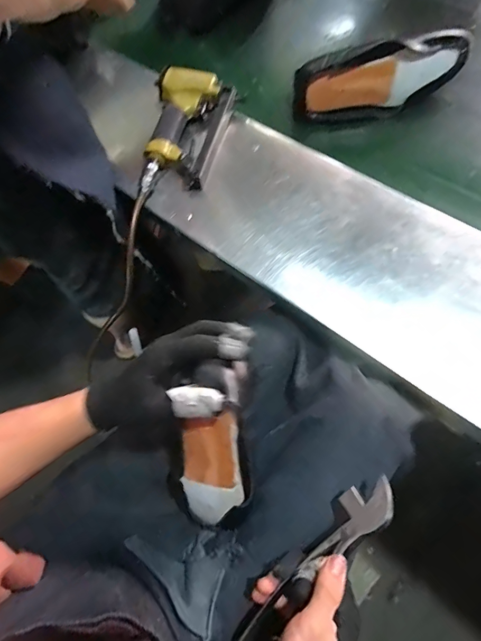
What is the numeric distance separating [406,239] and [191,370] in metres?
0.342

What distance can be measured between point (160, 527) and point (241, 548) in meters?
0.107

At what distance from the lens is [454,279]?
479mm

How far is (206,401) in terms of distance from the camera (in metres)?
0.332

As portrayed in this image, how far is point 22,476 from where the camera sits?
0.383 m

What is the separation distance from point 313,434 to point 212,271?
531mm

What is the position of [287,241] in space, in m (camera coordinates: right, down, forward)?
(0.065, -0.110, 0.533)

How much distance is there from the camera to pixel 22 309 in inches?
54.95

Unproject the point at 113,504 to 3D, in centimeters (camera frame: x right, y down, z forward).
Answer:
(-14.7, 21.5, 46.1)

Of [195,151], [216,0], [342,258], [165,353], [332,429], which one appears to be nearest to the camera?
[165,353]

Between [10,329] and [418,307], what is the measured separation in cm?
141.8

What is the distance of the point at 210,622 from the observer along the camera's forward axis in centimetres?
38.5

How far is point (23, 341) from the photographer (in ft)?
4.765

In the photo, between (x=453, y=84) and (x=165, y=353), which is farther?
(x=453, y=84)

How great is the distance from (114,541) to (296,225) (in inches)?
17.62

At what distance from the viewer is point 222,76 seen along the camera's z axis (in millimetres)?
802

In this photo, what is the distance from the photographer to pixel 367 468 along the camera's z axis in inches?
16.75

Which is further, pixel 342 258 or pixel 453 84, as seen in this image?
pixel 453 84

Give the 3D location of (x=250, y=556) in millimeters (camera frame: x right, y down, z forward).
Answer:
(11, 248, 415)

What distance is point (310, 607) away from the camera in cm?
31.9

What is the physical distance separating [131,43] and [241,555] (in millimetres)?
907

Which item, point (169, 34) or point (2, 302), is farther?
point (2, 302)

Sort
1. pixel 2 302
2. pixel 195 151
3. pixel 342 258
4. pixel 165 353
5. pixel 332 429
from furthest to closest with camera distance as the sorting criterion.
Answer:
pixel 2 302, pixel 195 151, pixel 342 258, pixel 332 429, pixel 165 353
